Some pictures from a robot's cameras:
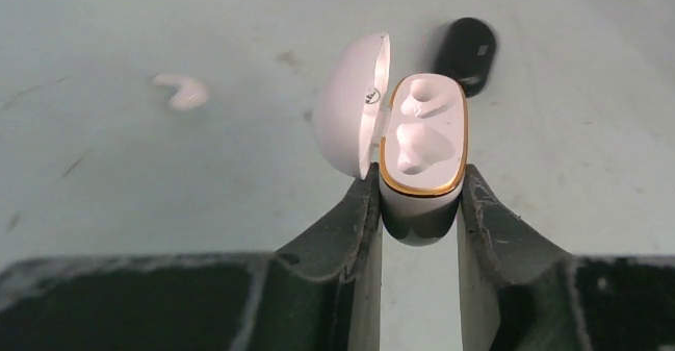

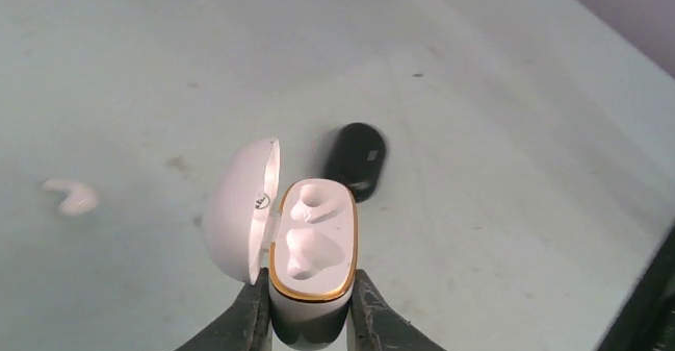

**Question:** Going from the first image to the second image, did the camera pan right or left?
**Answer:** right

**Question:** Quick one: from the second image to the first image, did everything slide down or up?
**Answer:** up

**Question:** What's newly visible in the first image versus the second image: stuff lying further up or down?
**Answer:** down

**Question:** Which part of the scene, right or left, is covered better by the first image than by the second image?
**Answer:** left

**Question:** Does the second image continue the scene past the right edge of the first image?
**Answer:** yes

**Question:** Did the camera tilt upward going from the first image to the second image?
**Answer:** yes

